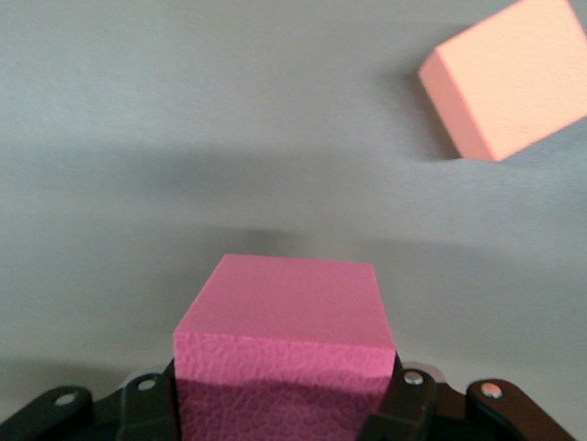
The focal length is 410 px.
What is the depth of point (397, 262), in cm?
25.9
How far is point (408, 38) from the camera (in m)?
0.247
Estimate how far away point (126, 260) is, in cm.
27.3
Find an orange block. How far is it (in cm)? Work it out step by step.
Location: (521, 75)
Endpoints: (484, 20), (545, 136)
Size in pixels = √((545 - 484)² + (136 - 20)²) = 131 px
Physical size ≈ 5.8 cm
Distance from the camera = focal length · physical size / size in pixels = 410 · 5.8 / 131 = 18.2 cm
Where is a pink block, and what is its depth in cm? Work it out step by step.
Location: (286, 352)
Endpoints: (174, 348), (394, 348)
Size in pixels = 394 - 174 = 220 px
Physical size ≈ 5.8 cm
Distance from the camera = focal length · physical size / size in pixels = 410 · 5.8 / 220 = 10.8 cm
